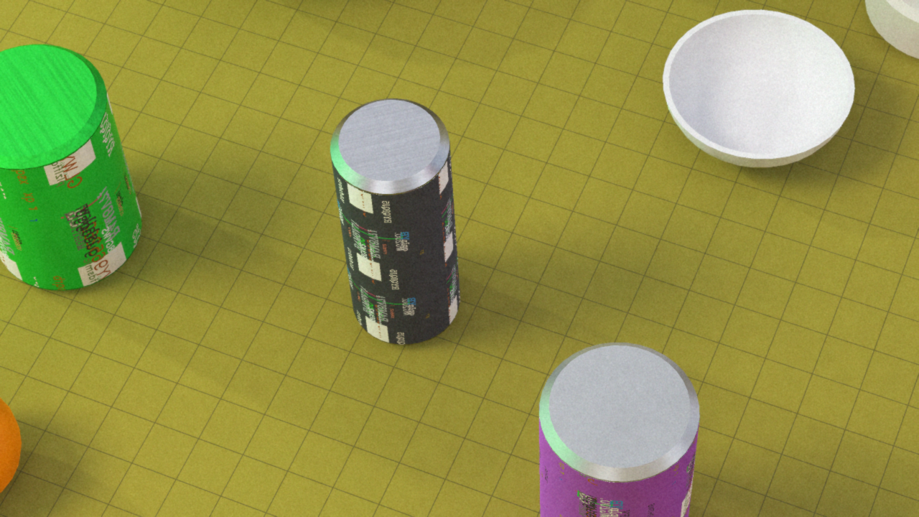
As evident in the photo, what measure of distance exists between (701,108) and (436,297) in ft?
0.635

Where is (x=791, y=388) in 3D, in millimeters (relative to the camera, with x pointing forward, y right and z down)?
(1012, 159, 62)

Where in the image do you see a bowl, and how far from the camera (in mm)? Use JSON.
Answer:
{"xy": [758, 87], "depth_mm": 1109}

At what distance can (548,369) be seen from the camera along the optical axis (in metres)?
1.023

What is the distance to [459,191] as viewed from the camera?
3.557ft

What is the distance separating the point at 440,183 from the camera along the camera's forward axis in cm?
93.8

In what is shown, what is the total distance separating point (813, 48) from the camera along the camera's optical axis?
1100 mm

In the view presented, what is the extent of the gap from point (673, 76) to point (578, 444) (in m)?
0.292

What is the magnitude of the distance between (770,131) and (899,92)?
0.246ft

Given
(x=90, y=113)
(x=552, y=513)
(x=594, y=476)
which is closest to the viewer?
(x=594, y=476)

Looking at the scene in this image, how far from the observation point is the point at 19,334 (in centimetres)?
104.5

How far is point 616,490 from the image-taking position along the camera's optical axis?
0.862 meters

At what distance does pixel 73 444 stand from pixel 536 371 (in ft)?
0.735

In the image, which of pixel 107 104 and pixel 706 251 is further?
pixel 706 251

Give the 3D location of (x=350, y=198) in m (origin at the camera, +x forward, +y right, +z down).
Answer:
(0.940, -0.049, -0.027)

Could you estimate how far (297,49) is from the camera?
1.141m

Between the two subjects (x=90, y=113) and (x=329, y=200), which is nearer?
(x=90, y=113)

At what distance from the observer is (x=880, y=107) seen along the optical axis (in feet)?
3.623
